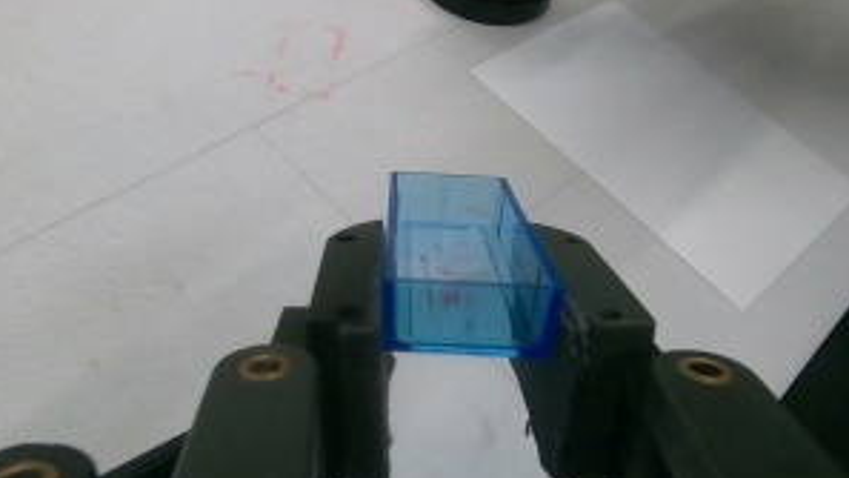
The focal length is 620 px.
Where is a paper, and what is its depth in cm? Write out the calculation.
Pixel: (727, 184)
Endpoints: (552, 30), (801, 249)
Apparent span = √((801 - 552)² + (249 - 30)²) = 332 px
Actual span ≈ 14.5 cm
Distance from the camera = focal length × actual span / apparent span = 620 × 14.5 / 332 = 27.1 cm
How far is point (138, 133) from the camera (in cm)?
21.9
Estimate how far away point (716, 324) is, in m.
0.220
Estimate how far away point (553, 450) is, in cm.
9.2
